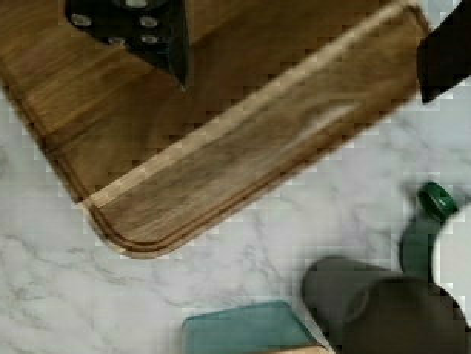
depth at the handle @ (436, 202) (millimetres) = 431
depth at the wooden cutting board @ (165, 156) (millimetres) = 472
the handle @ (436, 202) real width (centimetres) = 3
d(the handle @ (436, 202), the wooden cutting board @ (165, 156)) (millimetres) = 256
